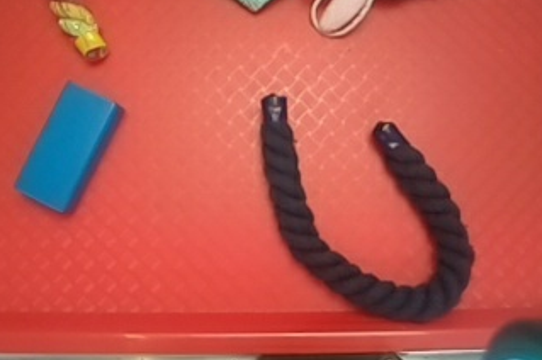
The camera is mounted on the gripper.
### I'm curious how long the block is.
It comes to about 6.2 cm.

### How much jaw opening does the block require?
I'd put it at 3.1 cm.

